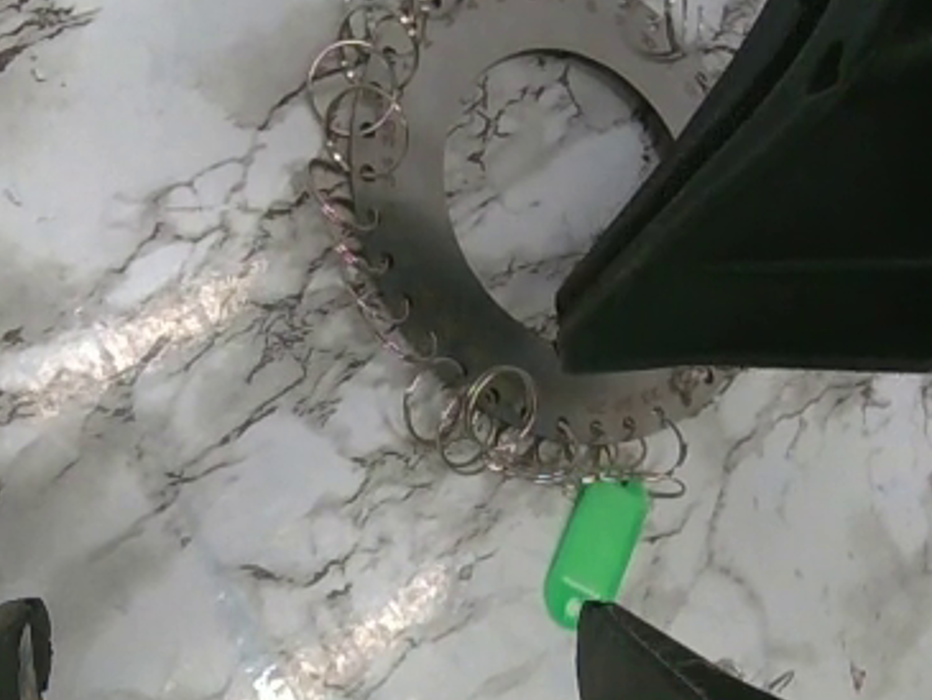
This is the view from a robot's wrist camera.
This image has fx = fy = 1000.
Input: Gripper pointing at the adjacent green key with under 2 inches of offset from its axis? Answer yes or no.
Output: no
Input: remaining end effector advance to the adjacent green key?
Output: 3.7 inches
